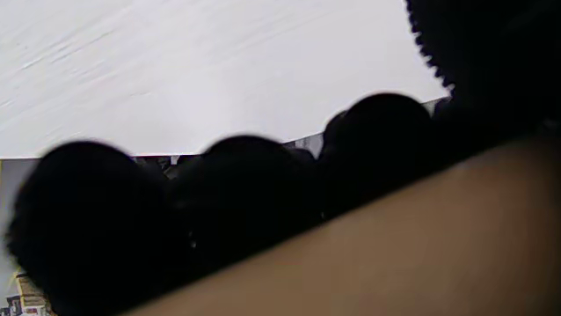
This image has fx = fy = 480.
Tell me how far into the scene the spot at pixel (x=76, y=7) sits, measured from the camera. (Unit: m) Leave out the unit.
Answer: 0.20
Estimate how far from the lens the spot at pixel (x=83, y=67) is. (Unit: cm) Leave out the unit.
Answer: 28
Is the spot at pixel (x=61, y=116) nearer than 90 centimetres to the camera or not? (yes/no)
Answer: yes
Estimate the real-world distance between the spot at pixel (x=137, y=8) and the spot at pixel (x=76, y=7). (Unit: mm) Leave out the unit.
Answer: 26
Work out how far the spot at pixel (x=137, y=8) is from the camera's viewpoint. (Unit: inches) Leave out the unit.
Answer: 8
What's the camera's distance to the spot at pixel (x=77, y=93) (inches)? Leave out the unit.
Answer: 13
